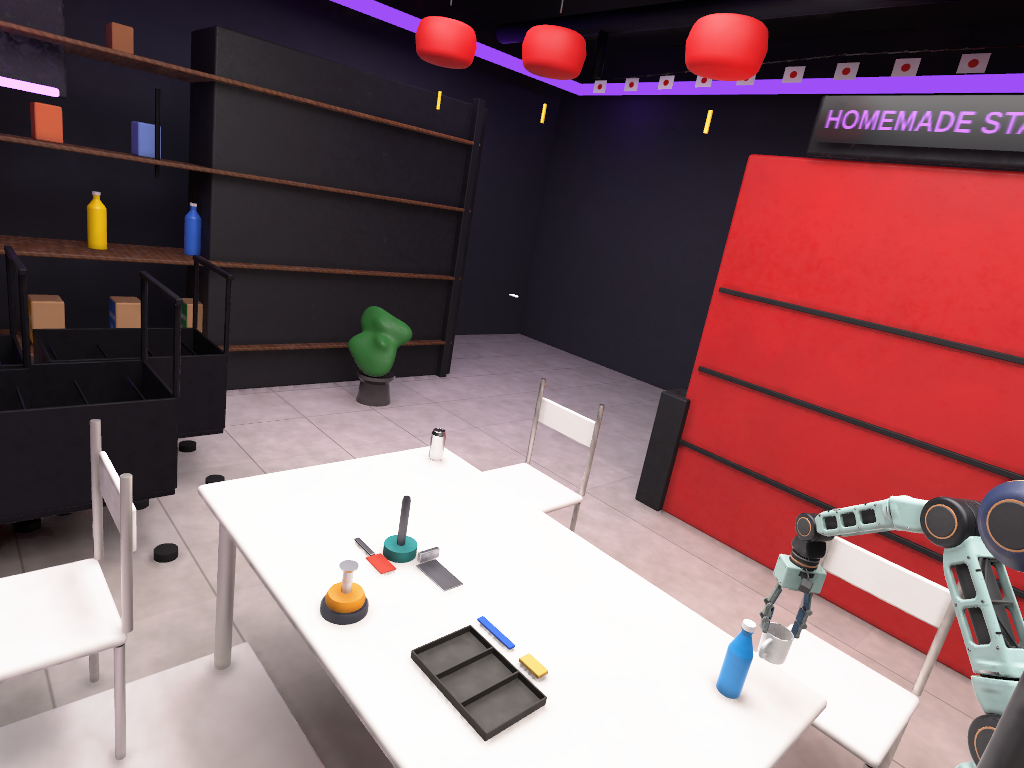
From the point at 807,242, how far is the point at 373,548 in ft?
9.22

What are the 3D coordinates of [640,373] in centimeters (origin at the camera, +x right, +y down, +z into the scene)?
(158.5, -13.0, 754.0)

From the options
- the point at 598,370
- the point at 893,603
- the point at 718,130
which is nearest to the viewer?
the point at 893,603

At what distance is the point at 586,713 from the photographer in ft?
4.50

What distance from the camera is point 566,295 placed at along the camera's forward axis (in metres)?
8.33

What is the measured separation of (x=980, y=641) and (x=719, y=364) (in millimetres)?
2820

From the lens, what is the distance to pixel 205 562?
2.81 metres

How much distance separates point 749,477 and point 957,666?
1298mm

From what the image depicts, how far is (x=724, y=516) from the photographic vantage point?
12.470ft

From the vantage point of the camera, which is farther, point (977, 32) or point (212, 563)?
point (977, 32)

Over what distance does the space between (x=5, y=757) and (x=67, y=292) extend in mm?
4571

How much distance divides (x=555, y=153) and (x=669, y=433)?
553.8 centimetres

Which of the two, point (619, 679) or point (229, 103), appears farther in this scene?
point (229, 103)

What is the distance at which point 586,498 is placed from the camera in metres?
4.12

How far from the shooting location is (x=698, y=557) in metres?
3.62

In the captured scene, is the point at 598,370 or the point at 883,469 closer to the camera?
the point at 883,469

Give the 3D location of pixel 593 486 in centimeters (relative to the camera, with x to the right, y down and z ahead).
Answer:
(57.7, 72.6, 432.9)

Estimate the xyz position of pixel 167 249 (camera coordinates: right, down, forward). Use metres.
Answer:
(-2.629, -1.027, 4.665)

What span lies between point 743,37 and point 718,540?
277.4 centimetres

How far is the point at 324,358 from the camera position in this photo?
17.640 feet

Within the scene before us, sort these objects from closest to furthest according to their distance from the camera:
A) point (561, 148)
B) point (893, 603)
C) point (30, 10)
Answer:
point (893, 603)
point (30, 10)
point (561, 148)

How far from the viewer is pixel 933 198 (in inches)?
114.04

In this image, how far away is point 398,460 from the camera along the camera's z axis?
2.46 metres
